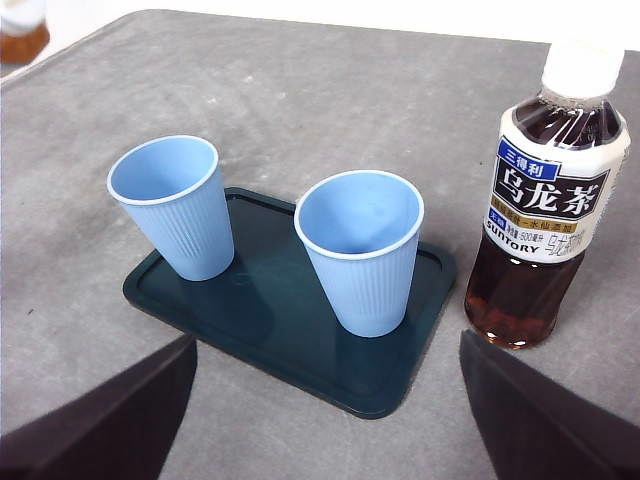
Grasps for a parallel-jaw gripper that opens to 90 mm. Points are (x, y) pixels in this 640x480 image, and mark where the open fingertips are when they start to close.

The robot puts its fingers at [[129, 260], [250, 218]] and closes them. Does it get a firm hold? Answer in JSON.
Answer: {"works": false, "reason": "slips"}

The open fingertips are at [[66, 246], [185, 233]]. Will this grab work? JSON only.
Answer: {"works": false, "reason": "finger_hits_object"}

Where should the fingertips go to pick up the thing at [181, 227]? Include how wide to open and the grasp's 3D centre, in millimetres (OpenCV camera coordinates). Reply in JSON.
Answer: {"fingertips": [[120, 218], [228, 173]], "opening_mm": 90, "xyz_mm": [-121, -34, 362]}

